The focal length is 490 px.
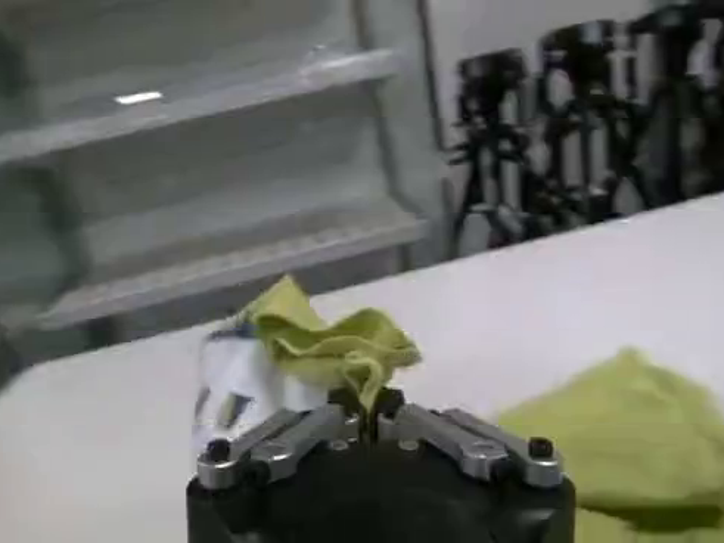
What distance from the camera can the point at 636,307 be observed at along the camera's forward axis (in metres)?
0.480

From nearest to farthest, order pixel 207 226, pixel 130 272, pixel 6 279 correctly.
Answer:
pixel 6 279 < pixel 130 272 < pixel 207 226

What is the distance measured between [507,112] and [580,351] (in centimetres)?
89.1

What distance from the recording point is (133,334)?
1399 mm

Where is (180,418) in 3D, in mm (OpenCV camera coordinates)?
(-168, 136, 438)

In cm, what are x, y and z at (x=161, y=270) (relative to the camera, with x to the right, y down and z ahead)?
(-48.9, -0.2, 115.9)

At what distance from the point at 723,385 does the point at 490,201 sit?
0.955 meters

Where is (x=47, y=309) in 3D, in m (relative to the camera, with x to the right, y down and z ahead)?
(-0.710, 0.085, 1.055)

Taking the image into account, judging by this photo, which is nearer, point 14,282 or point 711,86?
point 14,282

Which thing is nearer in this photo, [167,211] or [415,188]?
[415,188]

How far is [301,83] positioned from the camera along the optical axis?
3.281 feet

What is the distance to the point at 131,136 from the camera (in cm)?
128.5

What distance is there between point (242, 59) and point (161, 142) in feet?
1.034

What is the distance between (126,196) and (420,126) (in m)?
0.839

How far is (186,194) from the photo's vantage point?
1.354 metres

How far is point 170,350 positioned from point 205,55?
992 millimetres

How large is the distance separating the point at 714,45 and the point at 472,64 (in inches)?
25.15

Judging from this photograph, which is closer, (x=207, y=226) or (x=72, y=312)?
(x=72, y=312)

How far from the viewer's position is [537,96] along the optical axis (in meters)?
1.235

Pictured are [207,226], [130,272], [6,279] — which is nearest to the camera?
[6,279]

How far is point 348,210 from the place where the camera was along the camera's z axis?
134.8 cm

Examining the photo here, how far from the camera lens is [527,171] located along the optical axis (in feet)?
3.766

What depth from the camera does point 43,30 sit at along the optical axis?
119.0 cm
